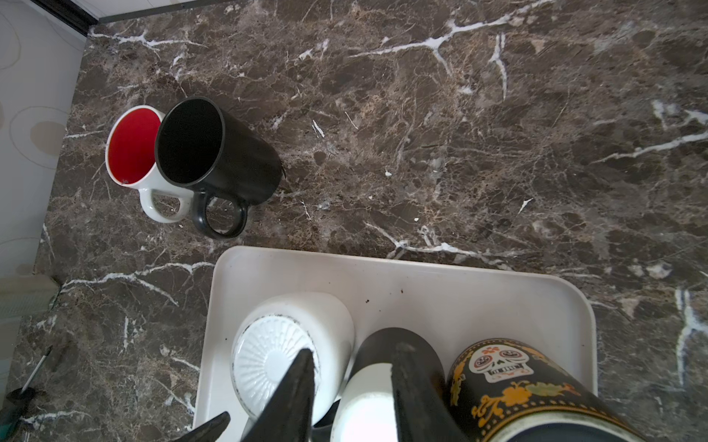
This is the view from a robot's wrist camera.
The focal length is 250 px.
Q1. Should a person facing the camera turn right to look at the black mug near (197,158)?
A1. yes

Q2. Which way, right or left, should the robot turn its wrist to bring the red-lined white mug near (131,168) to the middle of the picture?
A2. left

